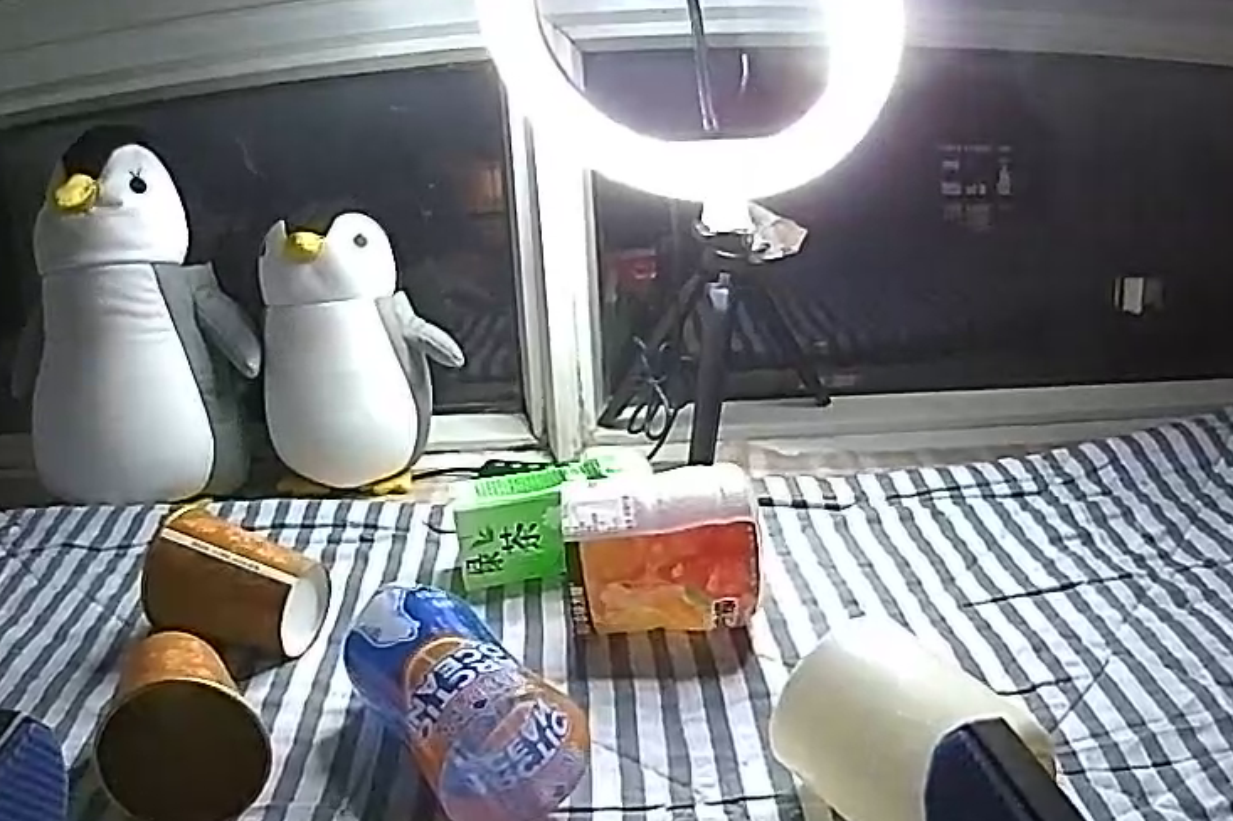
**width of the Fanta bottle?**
The Fanta bottle is approximately 5.9 cm in width.

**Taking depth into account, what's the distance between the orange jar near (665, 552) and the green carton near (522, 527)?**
Measured in 3D, the distance from the orange jar to the green carton is 10.9 cm.

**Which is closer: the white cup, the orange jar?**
Looking at the white cup and the orange jar, what sits nearer the lens is the white cup.

